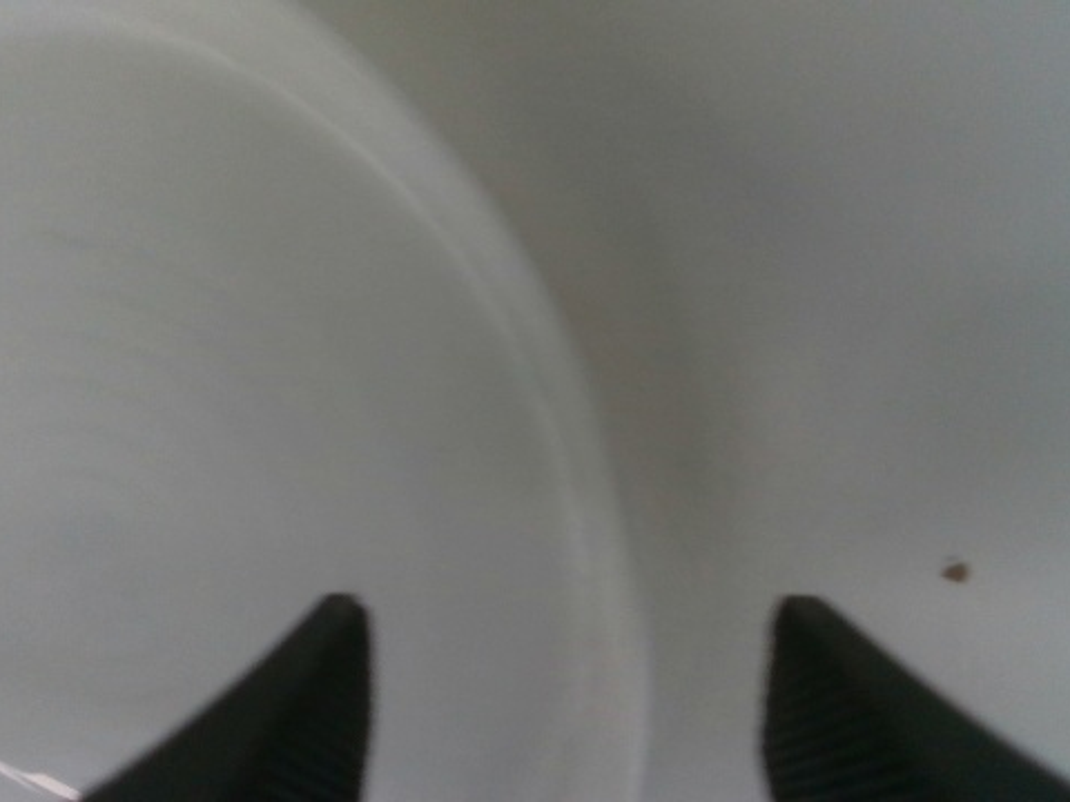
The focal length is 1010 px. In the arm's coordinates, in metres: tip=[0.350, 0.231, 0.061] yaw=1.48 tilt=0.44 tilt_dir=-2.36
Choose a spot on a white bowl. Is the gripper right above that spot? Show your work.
White bowl: at (134, 402)
Spot straight below the gripper: (655, 573)
Error right in the image: about -0.091 m
Error up in the image: about 0.026 m
Image right, in the arm's axes = (cos(yaw), sin(yaw)) = (cos(1.48), sin(1.48)) = (0.091, 0.996)
Image up, in the arm's axes = (-sin(yaw), cos(yaw)) = (-0.996, 0.091)
Move = error right * image right + error up * image up = -0.091 * (0.091, 0.996) + 0.026 * (-0.996, 0.091) = (-0.034, -0.088) m
New position = tip + move = (0.350, 0.231) + (-0.034, -0.088) = (0.316, 0.143) m
Distance to move = sqrt((-0.034)^2 + (-0.088)^2) = 0.094 m
Lined up (within 0.02 m)? 0.094 >= 0.02, so no
